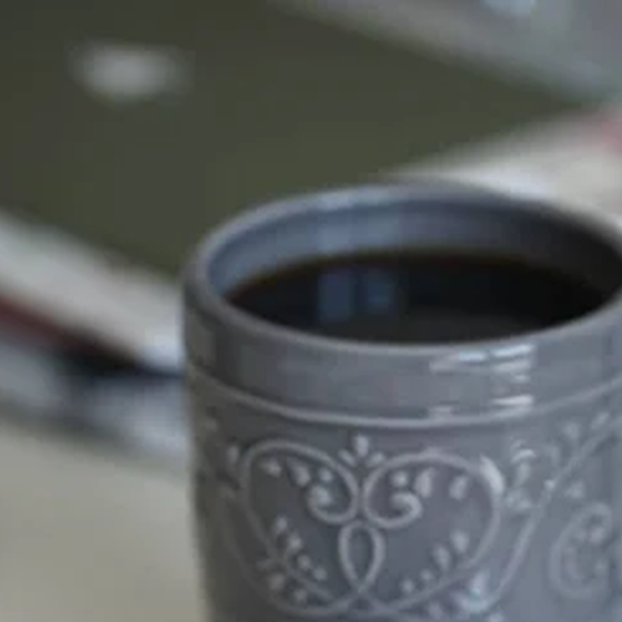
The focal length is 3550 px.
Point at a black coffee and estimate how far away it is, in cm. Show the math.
Position in the image: (417, 295)
Endpoints: (229, 295), (605, 293)
Apparent size = sqrt((605 - 229)**2 + (295 - 293)**2) = 376 px
Actual size ~ 7.4 cm
Depth = focal length * actual size / apparent size = 3550 * 7.4 / 376 = 69.9 cm
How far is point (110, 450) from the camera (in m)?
0.88
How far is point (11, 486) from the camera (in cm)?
86.4
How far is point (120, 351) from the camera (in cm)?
87.0
